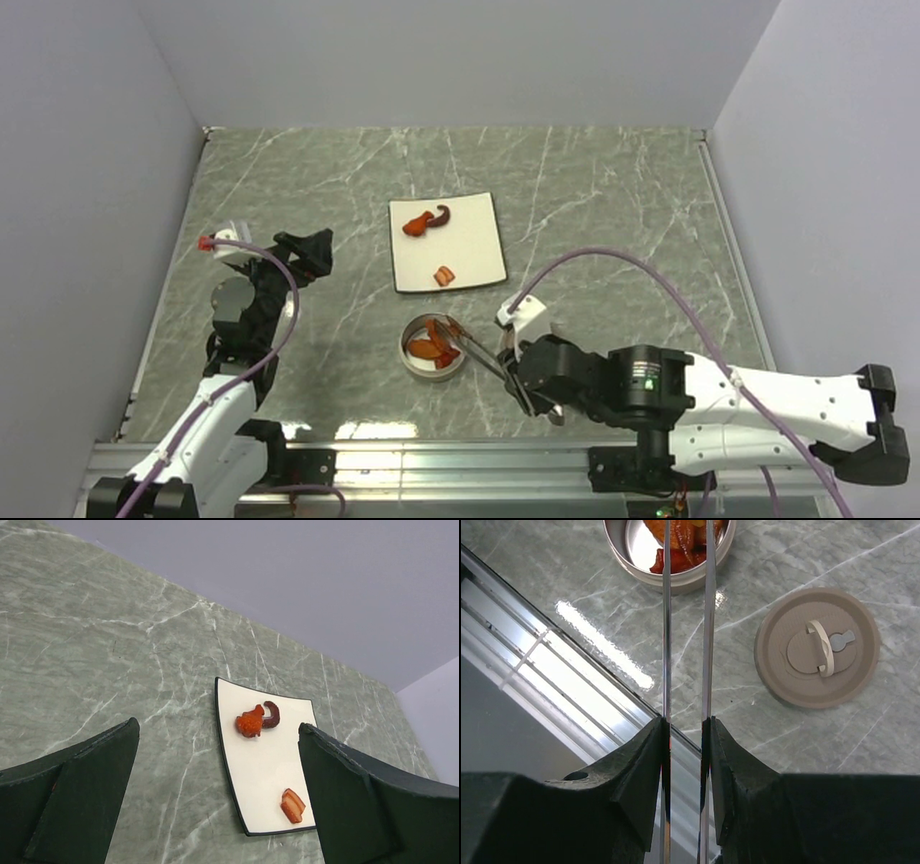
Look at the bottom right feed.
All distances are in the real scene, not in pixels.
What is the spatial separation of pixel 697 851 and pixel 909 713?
0.266 m

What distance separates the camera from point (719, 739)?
0.111m

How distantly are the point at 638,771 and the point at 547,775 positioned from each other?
0.932 ft

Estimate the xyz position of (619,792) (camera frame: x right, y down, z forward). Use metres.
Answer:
(-0.018, 0.024, 0.067)

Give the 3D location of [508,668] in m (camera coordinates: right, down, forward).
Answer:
(-0.207, -0.024, 0.308)

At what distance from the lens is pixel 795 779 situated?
0.111 ft

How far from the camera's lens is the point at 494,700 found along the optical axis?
0.312 metres

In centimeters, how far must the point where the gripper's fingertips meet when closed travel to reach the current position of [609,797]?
9.0

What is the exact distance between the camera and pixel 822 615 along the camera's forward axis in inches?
10.59

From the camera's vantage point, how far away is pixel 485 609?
306 millimetres

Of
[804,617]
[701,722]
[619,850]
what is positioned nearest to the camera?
[619,850]

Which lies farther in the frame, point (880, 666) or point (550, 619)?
point (550, 619)

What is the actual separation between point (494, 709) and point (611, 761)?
300 mm

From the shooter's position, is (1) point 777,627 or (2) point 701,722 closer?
(1) point 777,627

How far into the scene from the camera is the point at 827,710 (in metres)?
0.289

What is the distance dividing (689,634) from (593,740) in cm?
15.4

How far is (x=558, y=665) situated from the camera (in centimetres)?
30.5

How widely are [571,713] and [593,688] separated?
0.039m

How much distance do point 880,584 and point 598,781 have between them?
0.318m

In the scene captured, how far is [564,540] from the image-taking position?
0.295m

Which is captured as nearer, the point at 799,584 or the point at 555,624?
the point at 799,584

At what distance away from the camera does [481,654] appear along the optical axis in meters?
0.309

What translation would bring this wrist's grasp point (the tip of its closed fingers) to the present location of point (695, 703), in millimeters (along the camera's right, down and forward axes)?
(4, -4, 149)

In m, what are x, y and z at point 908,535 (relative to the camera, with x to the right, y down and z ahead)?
(0.205, -0.149, 0.270)

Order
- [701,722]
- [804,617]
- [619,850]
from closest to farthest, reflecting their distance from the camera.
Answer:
[619,850]
[804,617]
[701,722]

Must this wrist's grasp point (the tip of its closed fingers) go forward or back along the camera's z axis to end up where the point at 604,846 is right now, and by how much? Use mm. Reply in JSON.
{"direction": "back", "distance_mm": 86}

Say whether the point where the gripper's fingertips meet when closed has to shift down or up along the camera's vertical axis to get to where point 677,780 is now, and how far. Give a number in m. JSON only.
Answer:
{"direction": "down", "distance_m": 0.079}
